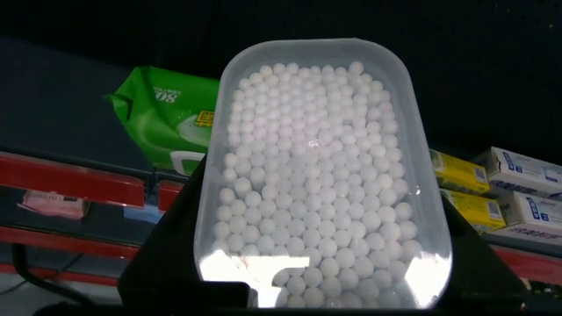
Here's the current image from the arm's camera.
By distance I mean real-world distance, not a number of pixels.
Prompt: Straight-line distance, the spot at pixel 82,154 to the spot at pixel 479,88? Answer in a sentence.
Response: The distance of the spot at pixel 82,154 from the spot at pixel 479,88 is about 60.7 cm.

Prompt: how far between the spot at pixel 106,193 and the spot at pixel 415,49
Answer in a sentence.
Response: Measured in 3D, the distance from the spot at pixel 106,193 to the spot at pixel 415,49 is 49.6 cm.

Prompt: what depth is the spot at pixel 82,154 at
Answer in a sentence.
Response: The spot at pixel 82,154 sits 30.3 cm from the camera.

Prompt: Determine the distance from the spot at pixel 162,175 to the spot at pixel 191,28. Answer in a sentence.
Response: The spot at pixel 162,175 and the spot at pixel 191,28 are 23.9 cm apart.

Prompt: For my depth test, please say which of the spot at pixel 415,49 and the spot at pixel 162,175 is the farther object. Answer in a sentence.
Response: Comparing how far the spot at pixel 415,49 and the spot at pixel 162,175 are from the camera, the farther is the spot at pixel 415,49.

